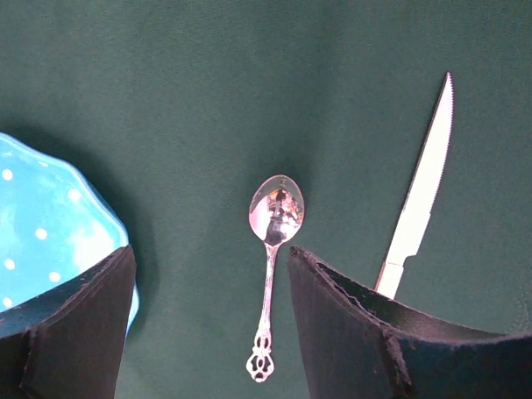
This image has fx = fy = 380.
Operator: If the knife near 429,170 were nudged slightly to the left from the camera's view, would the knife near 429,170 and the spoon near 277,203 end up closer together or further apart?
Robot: closer together
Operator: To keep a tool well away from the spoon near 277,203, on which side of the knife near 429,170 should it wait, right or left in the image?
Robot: right
